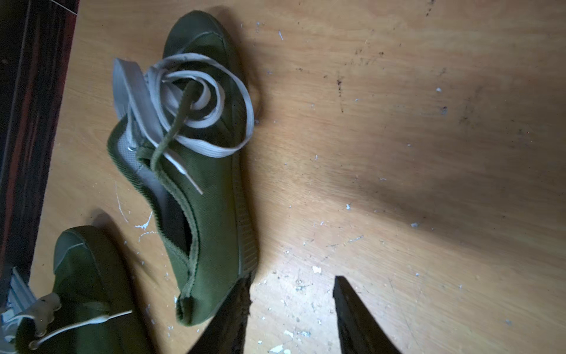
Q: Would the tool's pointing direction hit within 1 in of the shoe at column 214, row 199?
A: Nope
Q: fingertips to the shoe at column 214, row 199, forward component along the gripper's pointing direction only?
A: 6.2 cm
